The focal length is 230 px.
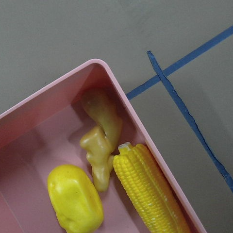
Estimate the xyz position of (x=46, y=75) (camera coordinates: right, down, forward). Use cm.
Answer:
(-10.1, -6.0, 32.2)

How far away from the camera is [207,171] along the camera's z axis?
309 mm

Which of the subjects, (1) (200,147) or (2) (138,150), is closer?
(2) (138,150)

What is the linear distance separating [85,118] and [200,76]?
0.546 feet

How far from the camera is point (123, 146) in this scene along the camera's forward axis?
0.932 ft

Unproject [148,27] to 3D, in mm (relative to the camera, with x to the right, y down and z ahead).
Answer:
(43, -121, 310)

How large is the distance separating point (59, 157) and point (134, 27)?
8.25 inches

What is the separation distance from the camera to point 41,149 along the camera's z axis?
32.2 cm

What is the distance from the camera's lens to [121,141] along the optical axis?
1.019 ft

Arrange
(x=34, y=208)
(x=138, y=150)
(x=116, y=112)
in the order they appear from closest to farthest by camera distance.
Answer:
(x=138, y=150)
(x=116, y=112)
(x=34, y=208)

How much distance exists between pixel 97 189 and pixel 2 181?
145 mm

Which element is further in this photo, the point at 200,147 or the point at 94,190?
the point at 200,147

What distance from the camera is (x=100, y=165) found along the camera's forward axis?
0.950ft

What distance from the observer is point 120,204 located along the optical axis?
31.2 cm

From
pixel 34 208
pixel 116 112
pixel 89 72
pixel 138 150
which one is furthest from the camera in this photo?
pixel 34 208

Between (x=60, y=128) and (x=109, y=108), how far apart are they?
8.1 centimetres

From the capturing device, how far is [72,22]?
31.7cm

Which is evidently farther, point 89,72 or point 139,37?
point 139,37

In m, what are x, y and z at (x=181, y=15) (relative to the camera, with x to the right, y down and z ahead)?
(0.088, -0.135, 0.307)

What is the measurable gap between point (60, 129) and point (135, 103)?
11.1 cm

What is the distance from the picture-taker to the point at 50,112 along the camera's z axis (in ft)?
1.002

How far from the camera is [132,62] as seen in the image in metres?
0.313

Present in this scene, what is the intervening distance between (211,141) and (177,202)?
0.308 ft
